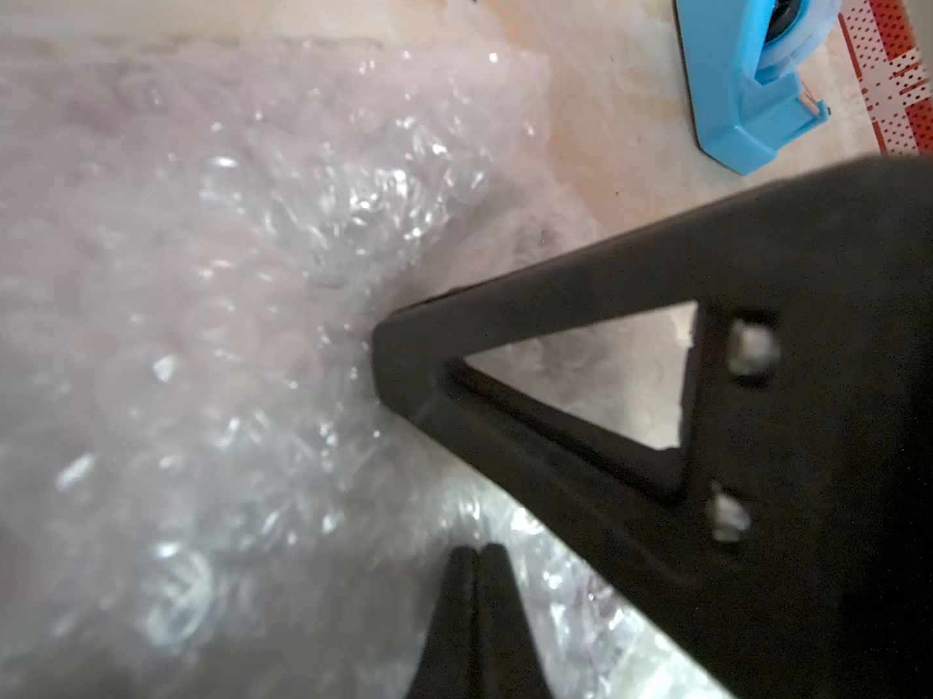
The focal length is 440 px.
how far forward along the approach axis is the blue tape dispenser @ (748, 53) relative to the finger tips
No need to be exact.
Around 18 centimeters to go.
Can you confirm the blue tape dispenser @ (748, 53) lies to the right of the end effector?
Yes
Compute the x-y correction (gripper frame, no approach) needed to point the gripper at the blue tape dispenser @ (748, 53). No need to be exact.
The gripper should go 13 centimeters to the right and 10 centimeters up.
